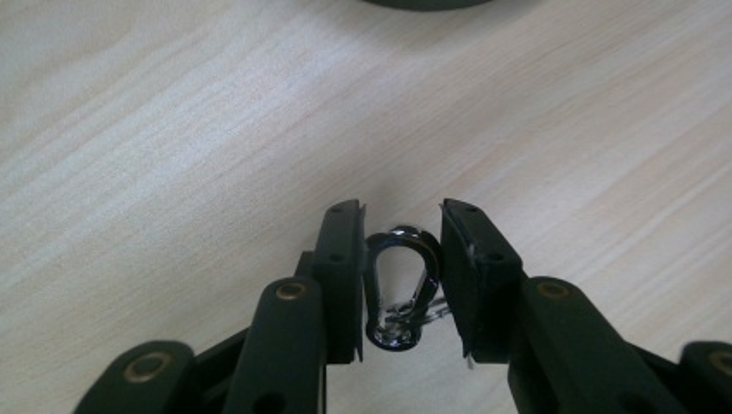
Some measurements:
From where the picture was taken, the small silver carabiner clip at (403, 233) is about 110 mm away.
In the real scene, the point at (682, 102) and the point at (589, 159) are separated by 46 mm, point to point.
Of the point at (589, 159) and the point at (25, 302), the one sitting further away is the point at (589, 159).
